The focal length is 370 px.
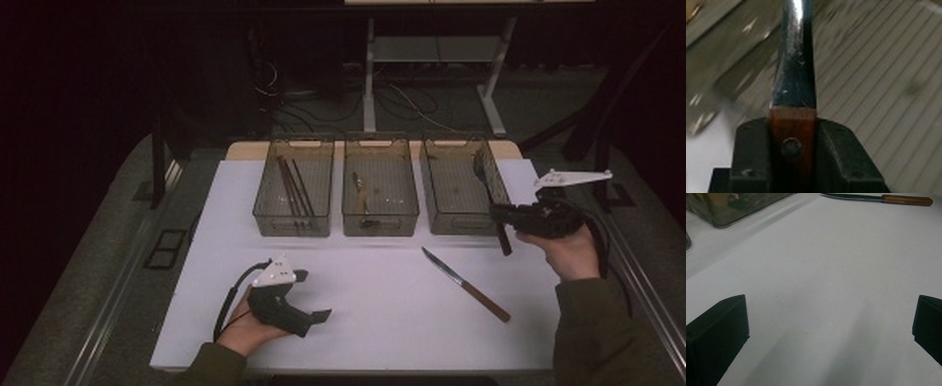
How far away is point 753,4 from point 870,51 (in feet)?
0.371

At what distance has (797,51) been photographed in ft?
0.296

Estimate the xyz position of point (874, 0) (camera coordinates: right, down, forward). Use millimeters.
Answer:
(55, -90, 366)

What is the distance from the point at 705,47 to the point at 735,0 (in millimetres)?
159

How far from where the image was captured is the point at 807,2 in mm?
91

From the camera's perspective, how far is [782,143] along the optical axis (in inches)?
3.51

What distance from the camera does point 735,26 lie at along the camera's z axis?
0.254 m

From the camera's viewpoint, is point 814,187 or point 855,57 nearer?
point 814,187

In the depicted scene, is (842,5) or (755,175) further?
(842,5)

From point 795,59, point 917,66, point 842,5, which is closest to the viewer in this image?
point 795,59

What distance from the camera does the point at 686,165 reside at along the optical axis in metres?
0.251

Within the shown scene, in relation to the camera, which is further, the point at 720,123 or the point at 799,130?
the point at 720,123

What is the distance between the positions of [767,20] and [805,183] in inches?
8.54

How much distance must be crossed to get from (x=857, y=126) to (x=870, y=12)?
13.2 centimetres

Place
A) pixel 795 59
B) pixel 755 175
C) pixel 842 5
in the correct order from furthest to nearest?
pixel 842 5
pixel 795 59
pixel 755 175

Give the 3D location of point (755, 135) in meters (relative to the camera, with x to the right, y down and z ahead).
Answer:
(-0.014, 0.009, 0.087)

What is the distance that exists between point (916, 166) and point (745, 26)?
0.502 ft

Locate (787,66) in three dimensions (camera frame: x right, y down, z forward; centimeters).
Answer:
(-0.7, -0.7, 9.0)

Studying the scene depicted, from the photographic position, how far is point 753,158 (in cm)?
7.7

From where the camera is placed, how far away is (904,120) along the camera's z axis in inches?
10.94

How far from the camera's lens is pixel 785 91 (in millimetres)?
90

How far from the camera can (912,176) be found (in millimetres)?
248

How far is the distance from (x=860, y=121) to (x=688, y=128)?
12.8 cm
